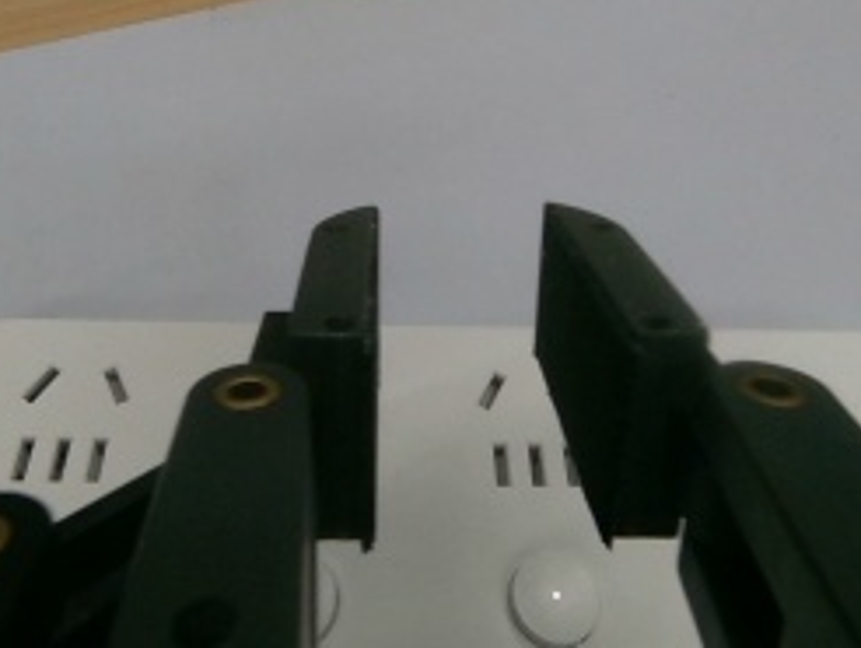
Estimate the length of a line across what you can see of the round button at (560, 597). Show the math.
Actual size ≈ 1.5 cm
Opposite edges: (509, 597), (600, 597)
Apparent size = 600 - 509 = 91 px
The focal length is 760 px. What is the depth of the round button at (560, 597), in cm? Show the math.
Distance = focal length × actual size / apparent size = 760 × 1.5 / 91 = 12.5 cm
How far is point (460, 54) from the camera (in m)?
0.251
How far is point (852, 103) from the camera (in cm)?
24.4
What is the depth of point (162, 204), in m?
0.208
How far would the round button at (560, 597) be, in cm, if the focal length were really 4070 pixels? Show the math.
Distance = focal length × actual size / apparent size = 4070 × 1.5 / 91 = 67.1 cm
